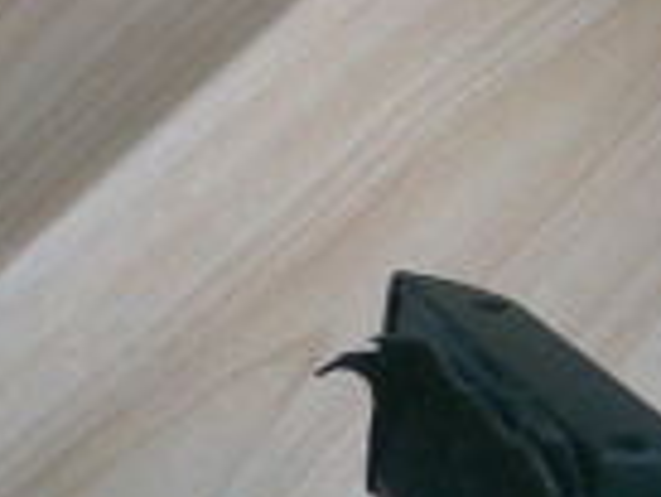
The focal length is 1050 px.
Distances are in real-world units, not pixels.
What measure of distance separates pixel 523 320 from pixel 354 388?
0.303ft

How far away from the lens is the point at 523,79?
23.2 centimetres

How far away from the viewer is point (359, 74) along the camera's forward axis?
0.221 meters

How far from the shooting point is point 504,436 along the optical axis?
0.291 feet

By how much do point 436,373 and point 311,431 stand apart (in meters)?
0.092

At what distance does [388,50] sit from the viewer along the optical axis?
0.225 meters

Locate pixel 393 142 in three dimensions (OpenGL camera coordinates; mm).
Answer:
(11, 20, -217)

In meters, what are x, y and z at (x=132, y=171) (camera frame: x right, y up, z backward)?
(-0.037, 0.015, -0.197)

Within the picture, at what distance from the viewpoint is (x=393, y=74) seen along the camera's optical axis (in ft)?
0.733

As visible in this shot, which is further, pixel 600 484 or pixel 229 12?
pixel 229 12

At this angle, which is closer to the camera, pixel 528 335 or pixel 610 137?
pixel 528 335

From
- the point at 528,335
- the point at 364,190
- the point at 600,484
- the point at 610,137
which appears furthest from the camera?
the point at 610,137

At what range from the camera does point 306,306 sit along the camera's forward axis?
0.648ft

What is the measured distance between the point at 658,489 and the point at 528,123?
15.4cm

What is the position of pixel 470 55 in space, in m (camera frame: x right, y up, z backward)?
(0.026, 0.038, -0.231)

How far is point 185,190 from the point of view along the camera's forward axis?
0.653 feet

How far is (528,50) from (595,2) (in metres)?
0.021

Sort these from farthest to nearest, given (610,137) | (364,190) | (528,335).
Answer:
(610,137) > (364,190) > (528,335)

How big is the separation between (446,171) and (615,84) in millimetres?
43

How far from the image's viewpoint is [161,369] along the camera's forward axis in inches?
7.24

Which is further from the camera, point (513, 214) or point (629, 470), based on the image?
point (513, 214)

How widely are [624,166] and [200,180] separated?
0.281 feet

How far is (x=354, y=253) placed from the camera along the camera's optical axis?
20.5 centimetres
